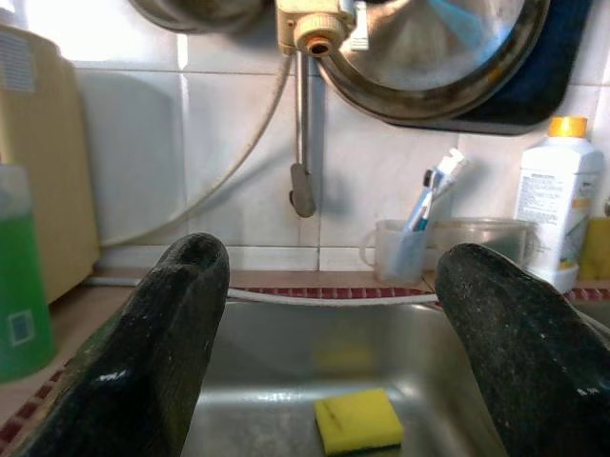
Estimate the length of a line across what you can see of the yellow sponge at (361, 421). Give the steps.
Actual span ≈ 9.4 cm
Edge pixels: (318, 429), (395, 415)
Span in the image = √((395 − 318)² + (429 − 415)²) = 78 px
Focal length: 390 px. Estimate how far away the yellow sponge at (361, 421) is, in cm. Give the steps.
Depth = focal length × actual span ÷ span in the image = 390 × 9.4 ÷ 78 = 47.0 cm
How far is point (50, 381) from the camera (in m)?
0.309
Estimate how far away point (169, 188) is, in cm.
52.3
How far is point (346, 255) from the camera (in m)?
0.561
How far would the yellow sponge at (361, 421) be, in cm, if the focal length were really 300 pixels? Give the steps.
Depth = focal length × actual span ÷ span in the image = 300 × 9.4 ÷ 78 = 36.2 cm
